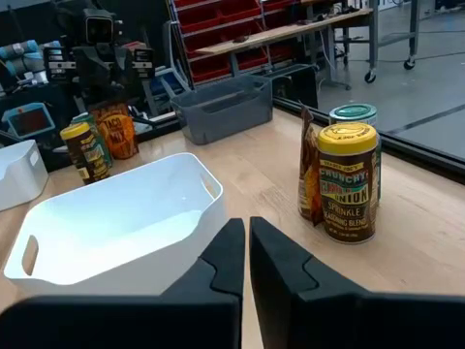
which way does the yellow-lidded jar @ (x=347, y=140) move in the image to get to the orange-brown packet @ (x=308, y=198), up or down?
Down.
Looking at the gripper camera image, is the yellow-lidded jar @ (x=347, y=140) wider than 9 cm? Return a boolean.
False
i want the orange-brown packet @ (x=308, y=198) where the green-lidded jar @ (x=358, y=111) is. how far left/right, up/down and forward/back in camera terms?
Right by 4.6 cm / up by 8.6 cm / back by 1.5 cm.
